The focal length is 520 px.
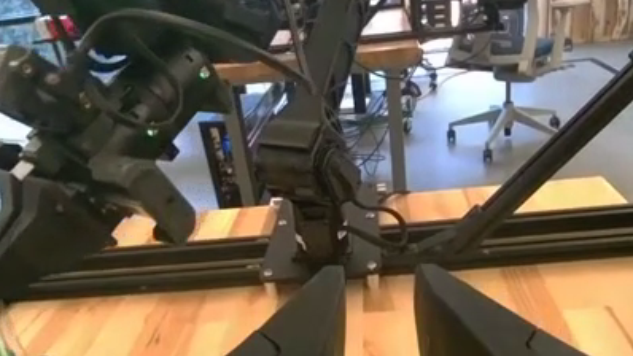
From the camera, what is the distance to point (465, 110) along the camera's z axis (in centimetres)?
348.7

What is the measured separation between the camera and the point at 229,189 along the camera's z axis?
95.85 inches

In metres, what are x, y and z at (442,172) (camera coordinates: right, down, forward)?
(0.663, -0.028, 2.680)

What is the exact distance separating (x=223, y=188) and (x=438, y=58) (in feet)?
5.004

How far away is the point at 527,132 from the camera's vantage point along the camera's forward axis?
299.8 centimetres

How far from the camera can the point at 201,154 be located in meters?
3.340

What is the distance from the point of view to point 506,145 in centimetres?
287.5

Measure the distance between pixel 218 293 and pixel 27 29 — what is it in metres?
4.844

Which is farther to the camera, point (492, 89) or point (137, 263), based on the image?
point (492, 89)

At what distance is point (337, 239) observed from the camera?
20.88 inches

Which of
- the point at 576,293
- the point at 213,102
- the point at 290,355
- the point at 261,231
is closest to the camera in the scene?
the point at 290,355

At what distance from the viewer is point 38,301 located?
581 mm

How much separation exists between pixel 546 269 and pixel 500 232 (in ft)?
0.201

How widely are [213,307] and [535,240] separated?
339 millimetres

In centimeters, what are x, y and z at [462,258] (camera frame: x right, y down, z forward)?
(14.9, 8.2, 52.0)

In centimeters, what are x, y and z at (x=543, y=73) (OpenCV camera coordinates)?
(114.4, -52.5, 256.6)

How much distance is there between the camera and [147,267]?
58.9cm

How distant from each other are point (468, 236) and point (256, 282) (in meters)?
0.226

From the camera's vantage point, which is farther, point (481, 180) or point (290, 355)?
point (481, 180)

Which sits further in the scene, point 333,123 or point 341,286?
point 333,123

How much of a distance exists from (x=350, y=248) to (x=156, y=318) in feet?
0.688

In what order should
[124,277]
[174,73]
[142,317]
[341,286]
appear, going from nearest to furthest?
[341,286], [174,73], [142,317], [124,277]

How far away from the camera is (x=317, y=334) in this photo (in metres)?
0.072
